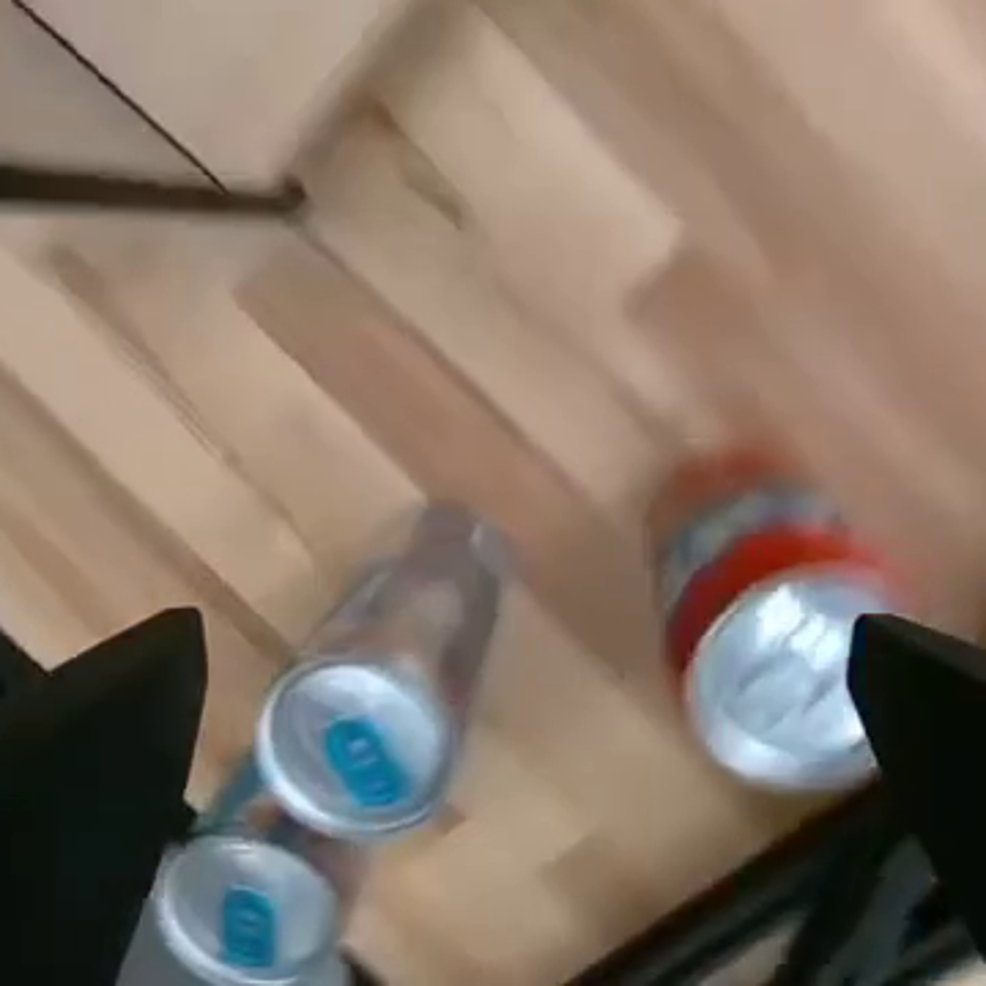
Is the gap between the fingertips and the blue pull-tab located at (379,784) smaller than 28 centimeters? yes
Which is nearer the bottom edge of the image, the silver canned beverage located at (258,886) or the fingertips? the silver canned beverage located at (258,886)
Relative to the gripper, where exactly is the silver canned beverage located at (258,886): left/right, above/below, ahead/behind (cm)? left: 6.6 centimeters; down: 12.5 centimeters; forward: 8.8 centimeters
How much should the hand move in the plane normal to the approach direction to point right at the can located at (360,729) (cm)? left: 3.7 centimeters; down: 7.6 centimeters
